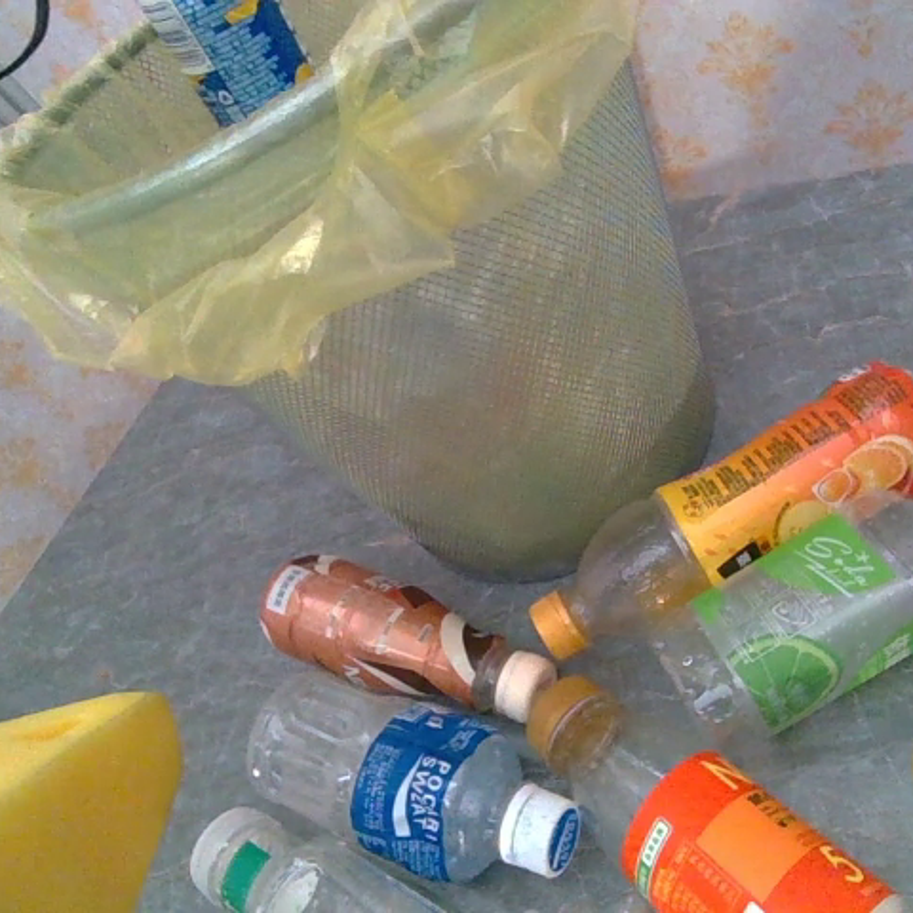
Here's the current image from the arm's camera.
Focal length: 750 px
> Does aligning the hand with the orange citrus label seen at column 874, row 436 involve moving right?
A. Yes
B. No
A.
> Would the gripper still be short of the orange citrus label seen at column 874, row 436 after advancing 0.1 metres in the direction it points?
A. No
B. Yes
B.
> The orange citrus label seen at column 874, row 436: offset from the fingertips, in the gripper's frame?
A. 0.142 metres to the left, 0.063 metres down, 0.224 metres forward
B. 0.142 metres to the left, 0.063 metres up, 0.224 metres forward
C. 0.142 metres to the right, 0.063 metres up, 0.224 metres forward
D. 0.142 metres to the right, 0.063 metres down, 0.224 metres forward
D.
